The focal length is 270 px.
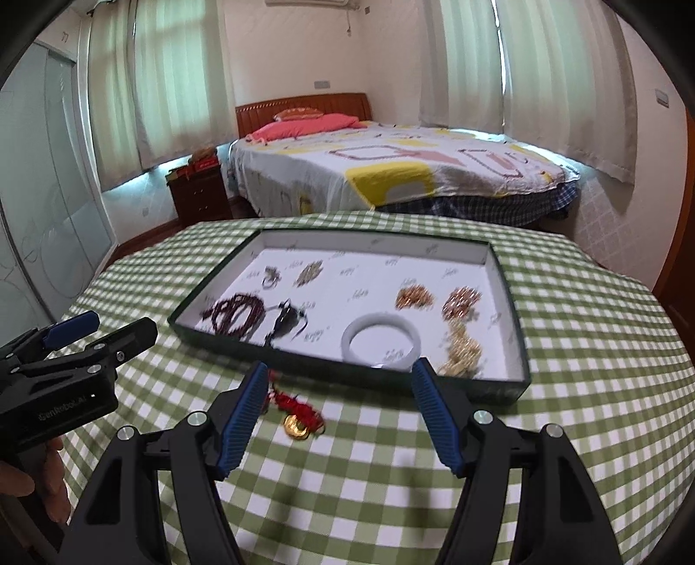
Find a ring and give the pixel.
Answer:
[270, 278]

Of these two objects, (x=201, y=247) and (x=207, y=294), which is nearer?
(x=207, y=294)

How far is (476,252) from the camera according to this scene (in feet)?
1.009

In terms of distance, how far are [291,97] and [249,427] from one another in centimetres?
277.9

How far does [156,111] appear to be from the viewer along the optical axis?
1405 mm

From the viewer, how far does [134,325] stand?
0.121m

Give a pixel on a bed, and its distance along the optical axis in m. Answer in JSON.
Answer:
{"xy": [391, 174], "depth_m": 0.517}

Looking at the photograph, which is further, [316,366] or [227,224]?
[227,224]

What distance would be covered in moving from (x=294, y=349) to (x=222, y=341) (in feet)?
0.218

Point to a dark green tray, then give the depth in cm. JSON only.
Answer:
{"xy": [348, 374], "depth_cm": 18.9}

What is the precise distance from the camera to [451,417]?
0.076 meters

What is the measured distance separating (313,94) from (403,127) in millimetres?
1061

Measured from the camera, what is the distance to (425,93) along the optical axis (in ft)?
5.093

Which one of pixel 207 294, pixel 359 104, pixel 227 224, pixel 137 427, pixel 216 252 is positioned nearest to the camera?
pixel 137 427

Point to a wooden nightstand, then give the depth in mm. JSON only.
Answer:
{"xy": [196, 191], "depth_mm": 1779}

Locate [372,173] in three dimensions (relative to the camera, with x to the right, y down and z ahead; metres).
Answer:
(0.071, -0.260, 0.505)

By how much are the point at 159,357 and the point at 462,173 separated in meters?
0.751

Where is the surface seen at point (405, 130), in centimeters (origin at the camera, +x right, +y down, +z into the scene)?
(47.6, -118.2, 155.0)

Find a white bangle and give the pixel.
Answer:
(381, 341)

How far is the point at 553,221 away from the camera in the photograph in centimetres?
118.5

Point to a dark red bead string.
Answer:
(237, 313)

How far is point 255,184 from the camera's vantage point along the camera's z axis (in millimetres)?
1245

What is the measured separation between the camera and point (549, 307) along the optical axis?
0.243 m
